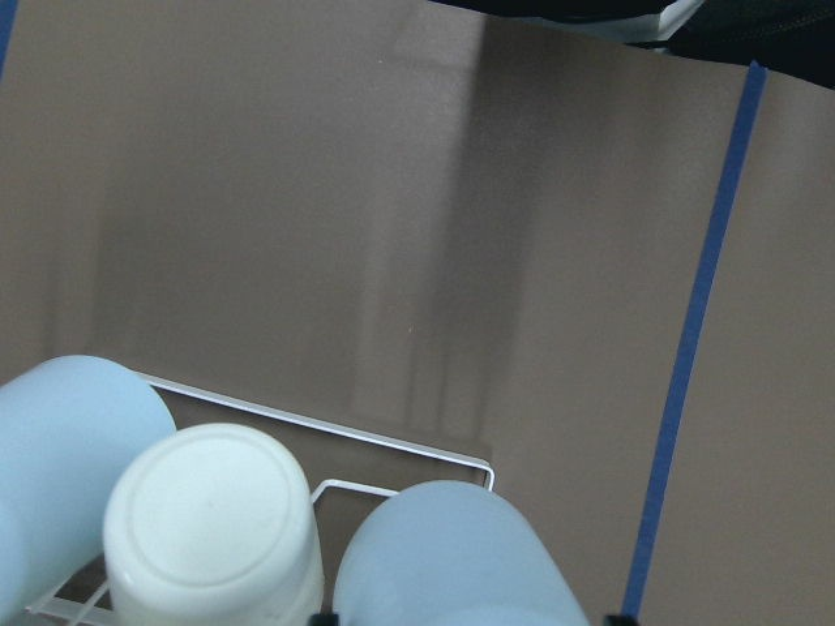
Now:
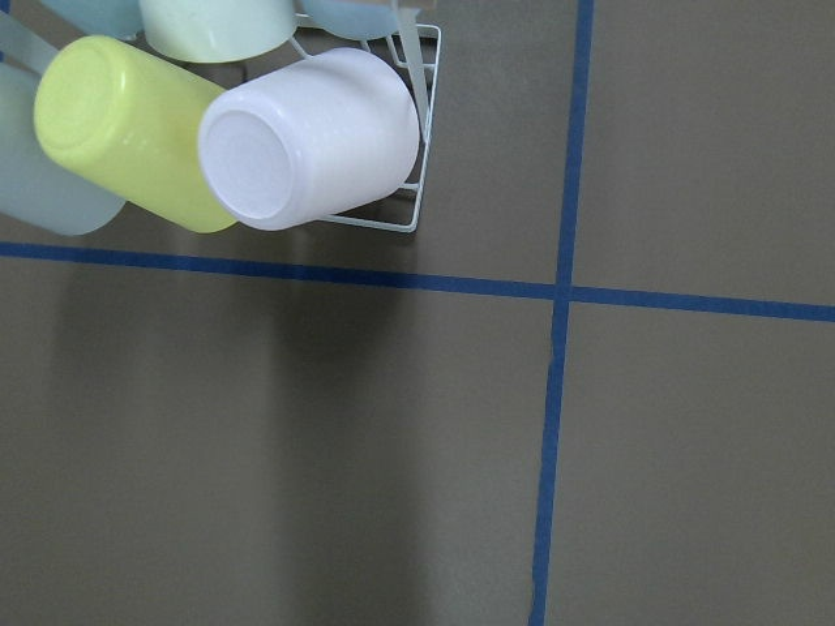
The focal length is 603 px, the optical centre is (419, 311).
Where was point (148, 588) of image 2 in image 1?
out of view
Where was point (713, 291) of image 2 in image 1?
out of view
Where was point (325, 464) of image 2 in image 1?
out of view
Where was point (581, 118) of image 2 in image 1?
[641, 582]
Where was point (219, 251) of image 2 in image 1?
out of view
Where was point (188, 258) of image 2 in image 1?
out of view
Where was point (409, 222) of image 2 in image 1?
out of view
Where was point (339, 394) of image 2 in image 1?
out of view
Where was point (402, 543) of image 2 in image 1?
out of view
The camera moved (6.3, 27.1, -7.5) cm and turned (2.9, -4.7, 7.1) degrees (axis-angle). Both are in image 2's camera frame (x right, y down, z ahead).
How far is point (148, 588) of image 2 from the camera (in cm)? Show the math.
Match in image 1: out of view, so can't triangulate
Depth ~ 39.1 cm
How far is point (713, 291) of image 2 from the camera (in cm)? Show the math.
Match in image 1: out of view, so can't triangulate
Depth ~ 37.6 cm
